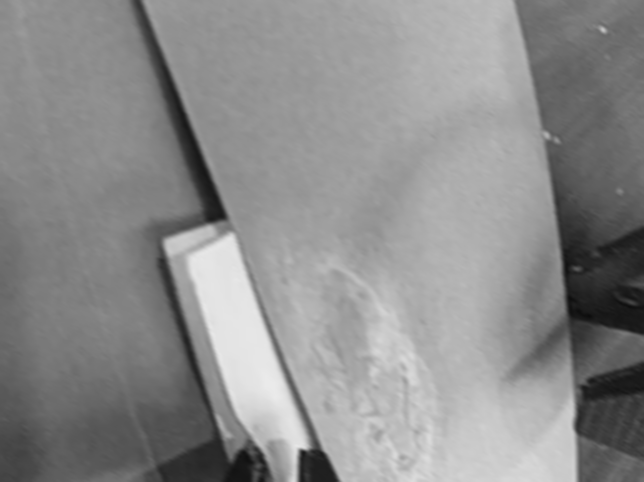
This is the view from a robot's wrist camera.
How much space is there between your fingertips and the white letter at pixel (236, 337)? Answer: 1.1 inches
